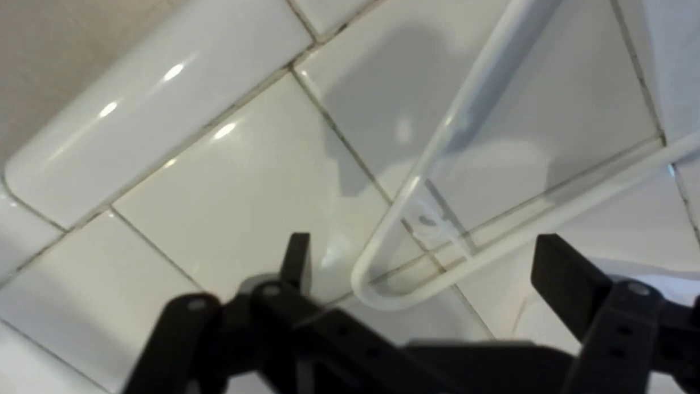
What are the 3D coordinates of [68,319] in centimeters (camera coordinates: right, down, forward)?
(-16.2, 7.1, 24.0)

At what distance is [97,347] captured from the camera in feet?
0.82

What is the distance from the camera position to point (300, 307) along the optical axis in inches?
4.15

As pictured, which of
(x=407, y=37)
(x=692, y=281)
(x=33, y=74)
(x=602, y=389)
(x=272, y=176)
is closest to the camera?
(x=602, y=389)

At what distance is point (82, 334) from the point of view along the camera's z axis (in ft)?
0.81

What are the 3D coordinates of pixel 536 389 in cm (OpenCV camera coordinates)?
(3.7, 3.8, 8.3)

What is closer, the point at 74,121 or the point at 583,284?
the point at 583,284

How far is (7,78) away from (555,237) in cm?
143.8

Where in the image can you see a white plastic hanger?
[482,260]

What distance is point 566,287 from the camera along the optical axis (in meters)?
0.14

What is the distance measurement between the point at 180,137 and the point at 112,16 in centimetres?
109.5

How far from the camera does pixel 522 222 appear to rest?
20.3 cm

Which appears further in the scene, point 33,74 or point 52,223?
point 33,74

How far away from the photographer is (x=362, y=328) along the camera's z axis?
92mm

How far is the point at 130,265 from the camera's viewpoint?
220 millimetres

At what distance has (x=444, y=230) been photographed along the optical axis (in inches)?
8.13

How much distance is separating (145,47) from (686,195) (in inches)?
9.71
